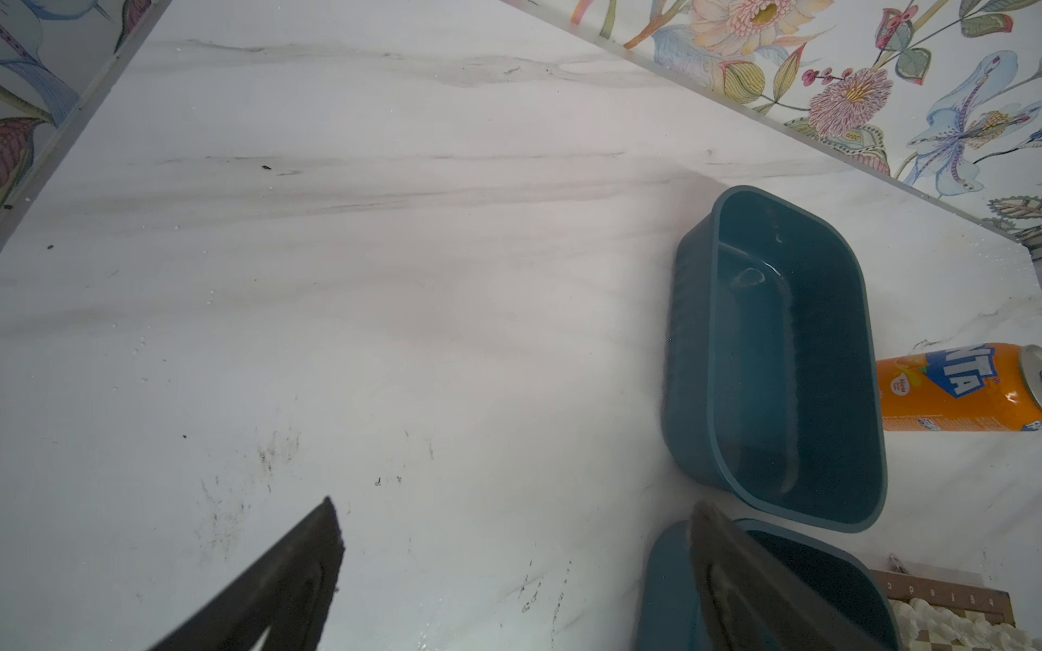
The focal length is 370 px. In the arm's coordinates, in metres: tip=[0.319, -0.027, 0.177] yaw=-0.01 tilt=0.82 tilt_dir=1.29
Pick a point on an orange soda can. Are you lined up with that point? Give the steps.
Orange soda can: pixel (931, 387)
Going straight down, the gripper lands at: (444, 476)
Offset right in the image ~ 0.408 m
Offset up in the image ~ 0.060 m
Image right, in the arm's axes = (cos(yaw), sin(yaw)) = (cos(-0.01), sin(-0.01)) = (1.000, -0.010)
Image up, in the arm's axes = (-sin(yaw), cos(yaw)) = (0.010, 1.000)
Move = offset right * image right + offset up * image up = 0.408 * (1.000, -0.010) + 0.060 * (0.010, 1.000) = (0.409, 0.056) m
New position = tip + move = (0.319, -0.027) + (0.409, 0.056) = (0.728, 0.029) m
Length of the move = sqrt(0.409**2 + 0.056**2) = 0.413 m
Lined up (within 0.02 m)? 0.413 >= 0.02, so no
